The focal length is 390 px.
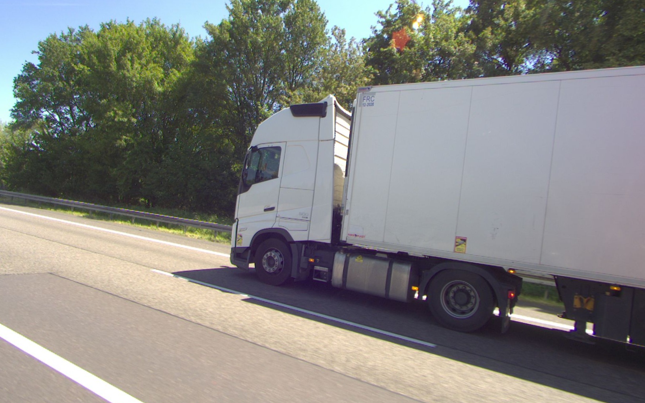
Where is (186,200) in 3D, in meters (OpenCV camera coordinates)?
(-8.76, -0.04, 24.41)

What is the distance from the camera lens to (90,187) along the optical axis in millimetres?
28179

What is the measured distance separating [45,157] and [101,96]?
1164cm

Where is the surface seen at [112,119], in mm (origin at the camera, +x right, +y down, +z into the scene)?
(-13984, -5254, 25301)

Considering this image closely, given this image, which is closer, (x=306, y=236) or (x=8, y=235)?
(x=306, y=236)

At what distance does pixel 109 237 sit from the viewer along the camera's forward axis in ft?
43.9

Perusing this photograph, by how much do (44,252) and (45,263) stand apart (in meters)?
1.46

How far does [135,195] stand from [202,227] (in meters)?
12.7

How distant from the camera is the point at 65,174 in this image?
106 ft

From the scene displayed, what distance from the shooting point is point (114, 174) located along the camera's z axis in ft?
84.2

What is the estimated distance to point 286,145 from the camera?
27.4 ft

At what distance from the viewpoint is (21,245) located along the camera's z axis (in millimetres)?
9234

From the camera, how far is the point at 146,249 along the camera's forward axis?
11.5 meters

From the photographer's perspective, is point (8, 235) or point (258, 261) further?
point (8, 235)

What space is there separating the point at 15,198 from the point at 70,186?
13.4 feet

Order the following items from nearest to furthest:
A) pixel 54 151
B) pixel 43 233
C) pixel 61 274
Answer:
pixel 61 274 → pixel 43 233 → pixel 54 151

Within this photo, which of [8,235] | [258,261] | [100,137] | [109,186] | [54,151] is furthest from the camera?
[54,151]

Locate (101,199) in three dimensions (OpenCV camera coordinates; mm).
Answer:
(-17613, -190, 30021)

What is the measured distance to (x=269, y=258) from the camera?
822 centimetres

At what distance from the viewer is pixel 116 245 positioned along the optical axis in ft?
37.6

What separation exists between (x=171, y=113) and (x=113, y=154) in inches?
206

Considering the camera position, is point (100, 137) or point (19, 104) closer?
point (100, 137)

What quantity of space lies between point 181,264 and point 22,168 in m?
36.6
